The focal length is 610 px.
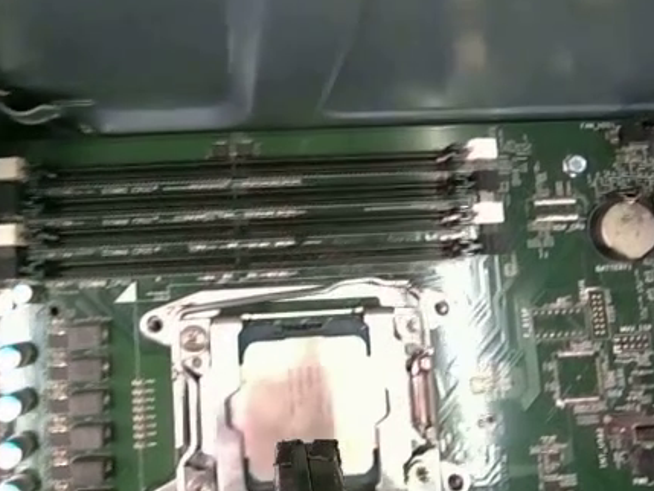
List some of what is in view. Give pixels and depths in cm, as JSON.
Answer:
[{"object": "metal-framed motherboard socket", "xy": [183, 380], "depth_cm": 18.9}, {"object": "coin battery", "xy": [619, 223], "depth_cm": 21.5}, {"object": "cpu", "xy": [298, 395], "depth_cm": 19.1}]

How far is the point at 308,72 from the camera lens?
16.4cm

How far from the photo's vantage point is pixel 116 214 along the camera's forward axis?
193 mm

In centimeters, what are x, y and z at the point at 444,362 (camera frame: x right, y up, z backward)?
(3.9, -3.9, -20.7)

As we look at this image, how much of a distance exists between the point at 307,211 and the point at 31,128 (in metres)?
0.09

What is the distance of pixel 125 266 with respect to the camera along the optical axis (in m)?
0.19

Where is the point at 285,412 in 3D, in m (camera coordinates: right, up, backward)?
(-0.013, -0.052, -0.190)

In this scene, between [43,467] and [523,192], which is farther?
[523,192]

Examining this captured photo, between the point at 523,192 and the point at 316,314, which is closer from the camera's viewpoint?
the point at 316,314

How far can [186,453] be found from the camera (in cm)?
18.7

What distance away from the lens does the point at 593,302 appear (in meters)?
0.22

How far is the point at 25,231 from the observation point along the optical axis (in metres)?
0.18

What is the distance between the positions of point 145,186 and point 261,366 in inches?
2.74

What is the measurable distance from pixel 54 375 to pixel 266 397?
68 mm

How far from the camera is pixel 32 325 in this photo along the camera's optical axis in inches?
7.38

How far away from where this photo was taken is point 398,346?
199 millimetres

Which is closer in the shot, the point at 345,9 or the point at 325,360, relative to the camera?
the point at 345,9

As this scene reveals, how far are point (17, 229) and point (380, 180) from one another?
0.383ft
